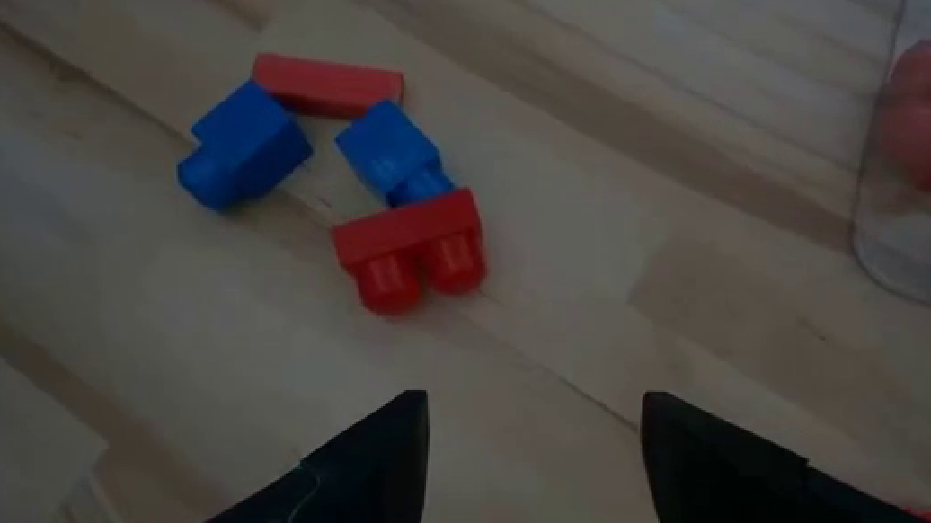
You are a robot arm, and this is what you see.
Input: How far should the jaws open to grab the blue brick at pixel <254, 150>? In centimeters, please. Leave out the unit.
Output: 6
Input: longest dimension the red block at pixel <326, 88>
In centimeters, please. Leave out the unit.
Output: 7
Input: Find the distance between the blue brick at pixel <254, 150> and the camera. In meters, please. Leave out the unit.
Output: 0.27
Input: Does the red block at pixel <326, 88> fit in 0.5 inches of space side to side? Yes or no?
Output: No.
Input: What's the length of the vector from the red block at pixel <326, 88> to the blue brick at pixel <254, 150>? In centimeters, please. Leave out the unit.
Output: 5
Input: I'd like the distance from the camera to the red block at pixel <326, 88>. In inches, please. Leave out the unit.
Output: 11
